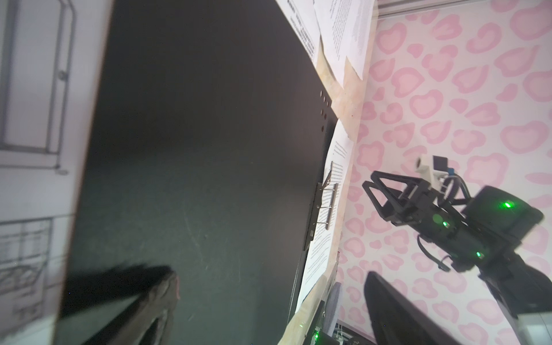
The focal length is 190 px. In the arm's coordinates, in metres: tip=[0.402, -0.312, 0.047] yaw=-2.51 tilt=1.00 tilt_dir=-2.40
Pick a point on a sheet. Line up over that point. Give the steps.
Sheet: pixel (303, 13)
Where the gripper would land: (211, 251)
Offset right in the picture ≈ 0.122 m
Offset up in the picture ≈ 0.139 m
Picture right, in the arm's axes = (cos(yaw), sin(yaw)) = (cos(-2.51), sin(-2.51)) = (-0.807, -0.590)
Picture up, in the arm's axes = (-sin(yaw), cos(yaw)) = (0.590, -0.807)
Move = offset right × picture right + offset up × picture up = 0.122 × (-0.807, -0.590) + 0.139 × (0.590, -0.807) = (-0.016, -0.184) m
New position = tip + move = (0.402, -0.312) + (-0.016, -0.184) = (0.386, -0.496) m
Distance to move = √((-0.016)² + (-0.184)²) = 0.185 m
Lined up to begin with (within 0.02 m)? 0.185 ≥ 0.02, so no
